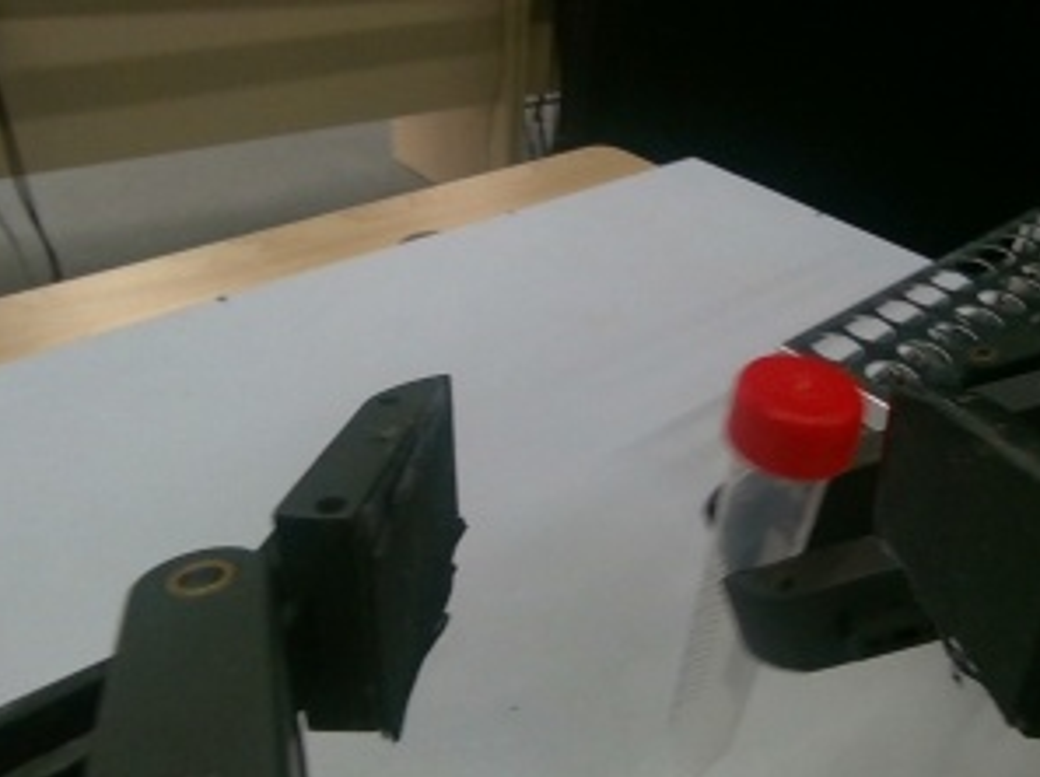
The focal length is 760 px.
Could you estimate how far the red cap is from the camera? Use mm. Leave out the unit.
116

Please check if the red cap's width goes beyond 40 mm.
Nope

